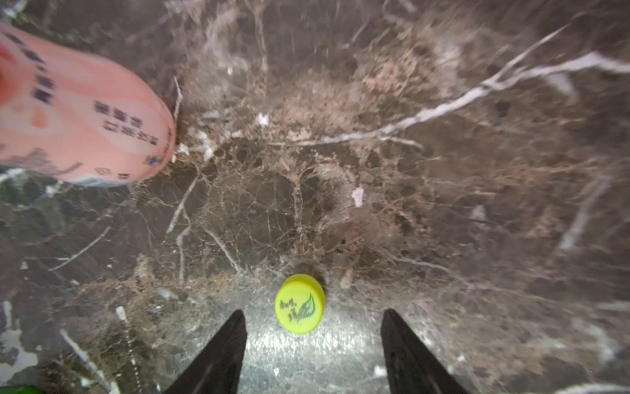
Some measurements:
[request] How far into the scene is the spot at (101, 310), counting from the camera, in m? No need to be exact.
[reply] 0.17
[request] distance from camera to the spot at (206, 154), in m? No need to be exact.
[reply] 0.15
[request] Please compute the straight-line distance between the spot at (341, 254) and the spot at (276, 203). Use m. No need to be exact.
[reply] 0.05
